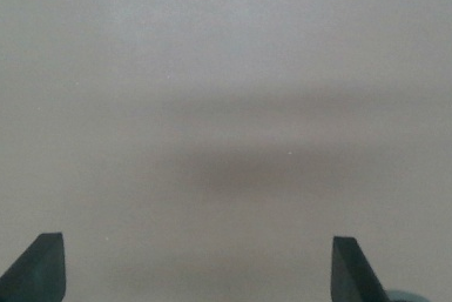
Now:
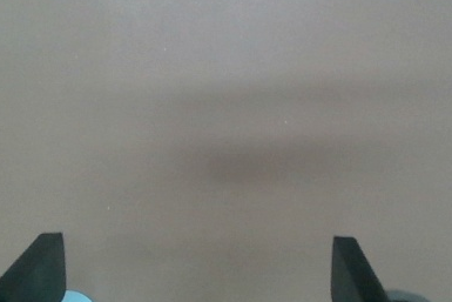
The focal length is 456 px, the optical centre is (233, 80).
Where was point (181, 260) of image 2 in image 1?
[181, 292]
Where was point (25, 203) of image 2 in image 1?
[21, 232]
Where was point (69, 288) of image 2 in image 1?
out of view
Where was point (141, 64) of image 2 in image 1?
[144, 91]
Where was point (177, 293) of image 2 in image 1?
out of view
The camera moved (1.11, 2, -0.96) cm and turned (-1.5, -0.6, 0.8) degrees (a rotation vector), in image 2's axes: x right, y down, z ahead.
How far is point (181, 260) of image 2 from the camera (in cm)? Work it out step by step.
Same point in image 1: (181, 292)
Lens distortion: small
With the camera's turn undone = (181, 292) rotated by (1.5, 0.6, -0.8) degrees = (189, 278)
Parallax in y = 278 - 260 = 18 px
Pixels from centre = 278 - 80 = 198 px
Depth = (focal length · move down - pixels from centre · move ahead) / parallax = (456 · 2 - 198 · (-0.96)) / 18 = (912 - (-190.08)) / 18 = 1102.08 / 18 = 61.2 cm
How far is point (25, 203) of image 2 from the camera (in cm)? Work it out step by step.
Same point in image 1: (21, 232)
Lens distortion: small
With the camera's turn undone = (21, 232) rotated by (1.5, 0.6, -0.8) degrees = (31, 221)
Parallax in y = 221 - 203 = 18 px
Pixels from centre = 221 - 80 = 141 px
Depth = (focal length · move down - pixels from centre · move ahead) / parallax = (456 · 2 - 141 · (-0.96)) / 18 = (912 - (-135.36)) / 18 = 1047.36 / 18 = 58.2 cm
